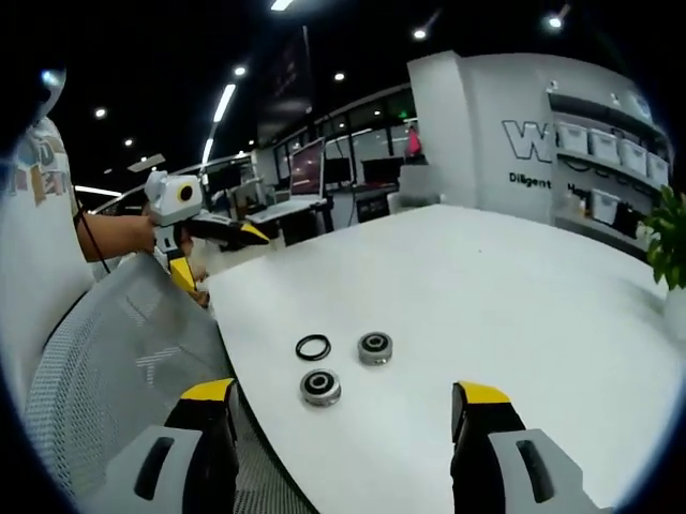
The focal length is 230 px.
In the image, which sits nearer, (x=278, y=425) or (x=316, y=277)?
(x=278, y=425)

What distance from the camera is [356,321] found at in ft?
1.074

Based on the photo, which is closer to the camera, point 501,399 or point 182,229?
point 501,399

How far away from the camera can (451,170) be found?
6.779 ft

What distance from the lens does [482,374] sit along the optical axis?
20.3 centimetres

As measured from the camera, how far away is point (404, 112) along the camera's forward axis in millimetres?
2802

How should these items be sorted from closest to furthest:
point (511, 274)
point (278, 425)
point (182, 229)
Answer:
point (278, 425) < point (182, 229) < point (511, 274)

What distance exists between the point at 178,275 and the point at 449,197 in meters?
2.527

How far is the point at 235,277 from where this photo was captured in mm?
527

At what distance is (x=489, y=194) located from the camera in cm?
101.4

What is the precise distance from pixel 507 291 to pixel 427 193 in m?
2.129

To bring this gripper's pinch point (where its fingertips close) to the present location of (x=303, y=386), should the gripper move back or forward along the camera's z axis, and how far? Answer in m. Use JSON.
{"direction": "forward", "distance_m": 0.083}

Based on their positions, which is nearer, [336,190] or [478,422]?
[478,422]

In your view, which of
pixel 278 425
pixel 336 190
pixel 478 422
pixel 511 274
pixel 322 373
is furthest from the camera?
pixel 336 190

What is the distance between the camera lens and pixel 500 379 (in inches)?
7.44

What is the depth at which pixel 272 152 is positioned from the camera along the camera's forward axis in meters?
4.301

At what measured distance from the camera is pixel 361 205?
2229 mm

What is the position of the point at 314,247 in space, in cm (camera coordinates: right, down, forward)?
(-9.2, -6.6, 66.0)

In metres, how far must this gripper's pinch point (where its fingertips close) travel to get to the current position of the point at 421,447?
0.114

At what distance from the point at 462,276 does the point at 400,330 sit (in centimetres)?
20.5

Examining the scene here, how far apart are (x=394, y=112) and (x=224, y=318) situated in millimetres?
3783

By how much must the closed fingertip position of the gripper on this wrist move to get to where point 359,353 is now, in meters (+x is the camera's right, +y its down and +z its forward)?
(0.012, 0.037, 0.129)

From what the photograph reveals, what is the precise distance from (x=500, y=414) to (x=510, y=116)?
2606 mm

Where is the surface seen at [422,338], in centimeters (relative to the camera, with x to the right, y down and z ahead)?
(10.1, 9.0, 27.6)

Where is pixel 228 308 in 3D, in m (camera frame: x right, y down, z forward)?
(-0.227, 0.075, 0.393)

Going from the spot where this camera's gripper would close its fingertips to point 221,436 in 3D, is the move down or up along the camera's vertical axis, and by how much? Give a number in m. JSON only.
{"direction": "down", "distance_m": 0.023}

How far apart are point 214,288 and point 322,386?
41.1 cm
